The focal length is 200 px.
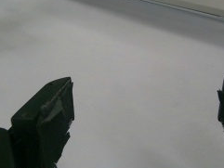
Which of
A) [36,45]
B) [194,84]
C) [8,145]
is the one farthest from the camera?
[36,45]

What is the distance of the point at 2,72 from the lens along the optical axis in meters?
0.287

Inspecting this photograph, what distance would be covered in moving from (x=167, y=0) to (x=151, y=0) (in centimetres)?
2.8

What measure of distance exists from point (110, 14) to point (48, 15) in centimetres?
11.5

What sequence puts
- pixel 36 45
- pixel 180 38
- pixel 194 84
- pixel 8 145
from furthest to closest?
pixel 36 45, pixel 180 38, pixel 194 84, pixel 8 145

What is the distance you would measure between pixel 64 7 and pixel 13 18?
0.321 ft

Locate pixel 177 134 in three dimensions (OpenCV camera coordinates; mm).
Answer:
(56, 43, 171)

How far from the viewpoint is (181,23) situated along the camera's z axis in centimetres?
25.5

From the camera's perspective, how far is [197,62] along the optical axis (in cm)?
21.1

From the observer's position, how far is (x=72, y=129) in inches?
7.97

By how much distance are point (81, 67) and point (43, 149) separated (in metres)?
0.190

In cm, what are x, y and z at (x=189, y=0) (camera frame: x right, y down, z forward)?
(10.3, -11.1, 25.7)

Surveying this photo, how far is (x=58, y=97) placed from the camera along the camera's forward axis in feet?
0.271

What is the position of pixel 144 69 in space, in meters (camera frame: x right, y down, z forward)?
(0.037, -0.017, 0.225)

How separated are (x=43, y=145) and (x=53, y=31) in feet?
0.911

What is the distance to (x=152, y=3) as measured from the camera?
0.970 feet

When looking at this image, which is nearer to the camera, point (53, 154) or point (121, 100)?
point (53, 154)

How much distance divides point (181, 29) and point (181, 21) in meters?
0.016

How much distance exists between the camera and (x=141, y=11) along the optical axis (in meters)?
0.293

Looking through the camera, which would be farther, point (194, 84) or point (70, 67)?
point (70, 67)

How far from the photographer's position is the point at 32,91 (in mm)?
248

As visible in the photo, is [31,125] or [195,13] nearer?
[31,125]

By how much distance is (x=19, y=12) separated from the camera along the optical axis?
38.2cm
